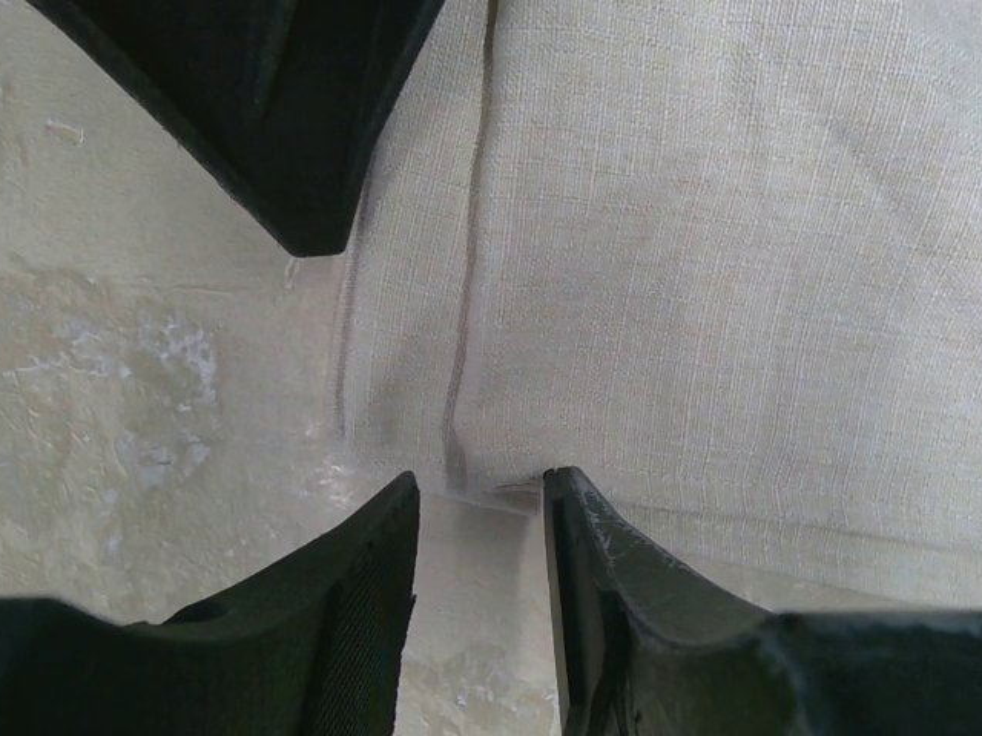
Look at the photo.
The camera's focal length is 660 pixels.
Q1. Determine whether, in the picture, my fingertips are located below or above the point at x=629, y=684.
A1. above

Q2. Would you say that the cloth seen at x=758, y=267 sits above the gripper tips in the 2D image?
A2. yes

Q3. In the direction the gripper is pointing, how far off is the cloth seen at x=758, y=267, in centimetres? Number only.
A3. 4.5

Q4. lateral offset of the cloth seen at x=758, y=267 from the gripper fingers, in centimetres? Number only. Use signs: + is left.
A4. -6.4

